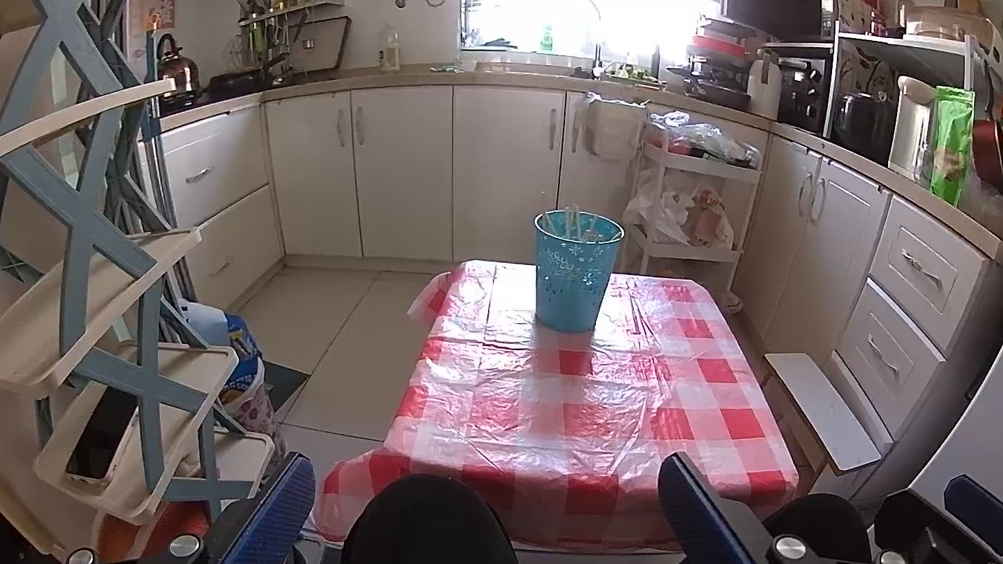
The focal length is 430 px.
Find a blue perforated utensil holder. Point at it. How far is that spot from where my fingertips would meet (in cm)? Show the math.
Where the fingertips would meet: at (483, 447), depth ≈ 13.1 cm
Blue perforated utensil holder: at (576, 270), depth ≈ 59.1 cm
Ahead = object depth - fingertip depth = 59.1 - 13.1 = 46.0 cm
Right of the fingertips ≈ 13.2 cm
Down from the fingertips ≈ -12.7 cm
Distance = √(ahead² + right² + down²) = √(46.0² + 13.2² + (-12.7)²) = 49.5 cm
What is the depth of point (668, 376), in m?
0.573
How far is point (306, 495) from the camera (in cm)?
10.7
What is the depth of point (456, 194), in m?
1.480
